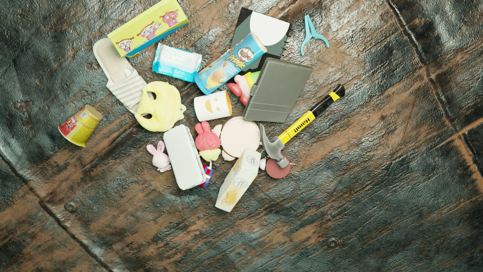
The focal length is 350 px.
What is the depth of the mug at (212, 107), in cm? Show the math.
Endpoints: (194, 110), (231, 102)
Actual size: about 11.8 cm
Size in the image = sqrt((231 - 194)^2 + (110 - 102)^2) = 38 px
Distance from the camera = focal length * actual size / size in the image = 350 * 11.8 / 38 = 108.7 cm
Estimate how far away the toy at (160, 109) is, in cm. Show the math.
Endpoints: (137, 108), (186, 108)
Actual size: about 15.7 cm
Size in the image = 186 - 137 = 49 px
Distance from the camera = focal length * actual size / size in the image = 350 * 15.7 / 49 = 112.1 cm
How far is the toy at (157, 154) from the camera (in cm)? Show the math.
Endpoints: (158, 141), (168, 170)
Actual size: about 10.4 cm
Size in the image = sqrt((168 - 158)^2 + (170 - 141)^2) = 31 px
Distance from the camera = focal length * actual size / size in the image = 350 * 10.4 / 31 = 117.4 cm
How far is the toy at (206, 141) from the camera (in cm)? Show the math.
Endpoints: (206, 121), (208, 161)
Actual size: about 13.1 cm
Size in the image = sqrt((208 - 206)^2 + (161 - 121)^2) = 40 px
Distance from the camera = focal length * actual size / size in the image = 350 * 13.1 / 40 = 114.6 cm
